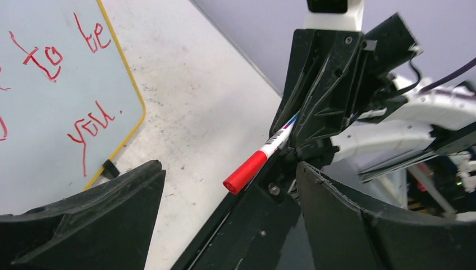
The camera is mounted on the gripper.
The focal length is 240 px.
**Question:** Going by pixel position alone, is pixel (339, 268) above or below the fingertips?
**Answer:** below

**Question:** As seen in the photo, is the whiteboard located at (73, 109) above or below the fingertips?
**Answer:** above

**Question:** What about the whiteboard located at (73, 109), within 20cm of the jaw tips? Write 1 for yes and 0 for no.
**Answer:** 0

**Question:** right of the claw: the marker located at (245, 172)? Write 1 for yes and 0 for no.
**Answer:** 1

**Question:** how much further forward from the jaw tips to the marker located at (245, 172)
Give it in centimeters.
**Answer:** about 0.6cm

